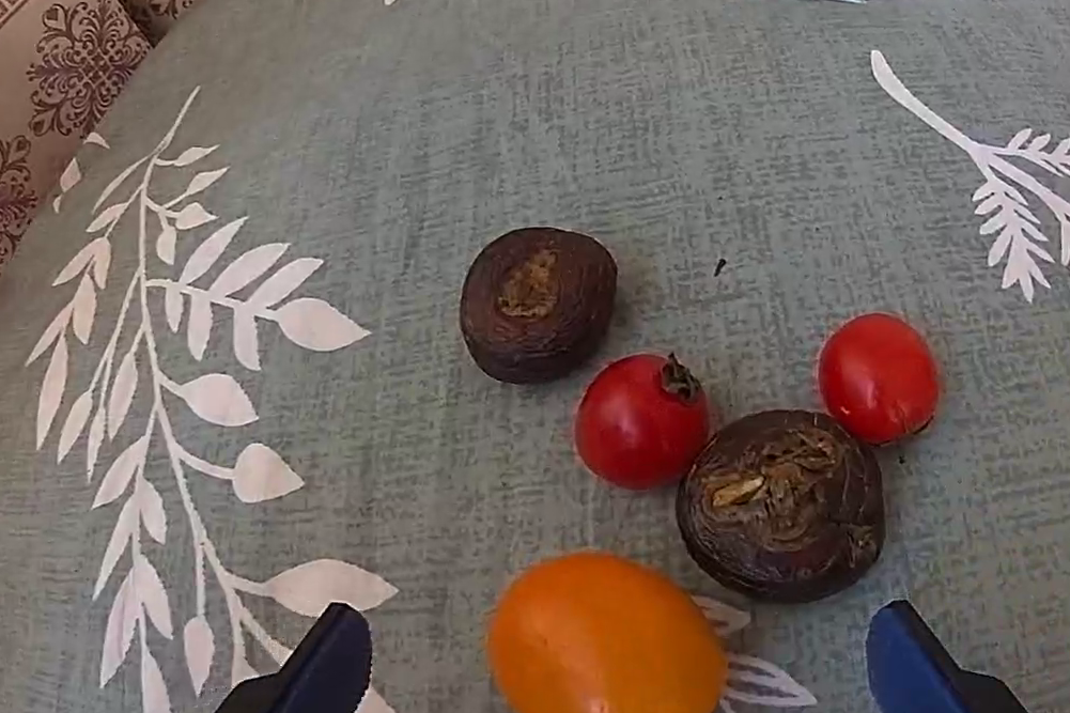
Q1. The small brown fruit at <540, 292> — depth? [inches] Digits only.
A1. 5.9

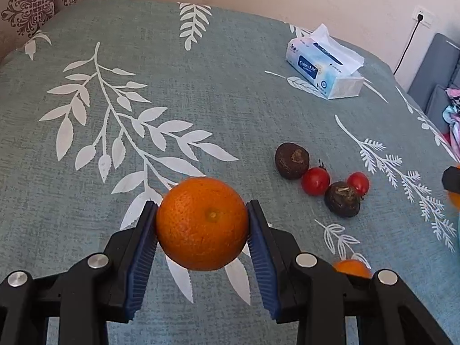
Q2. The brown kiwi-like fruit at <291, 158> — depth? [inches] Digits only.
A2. 10.6

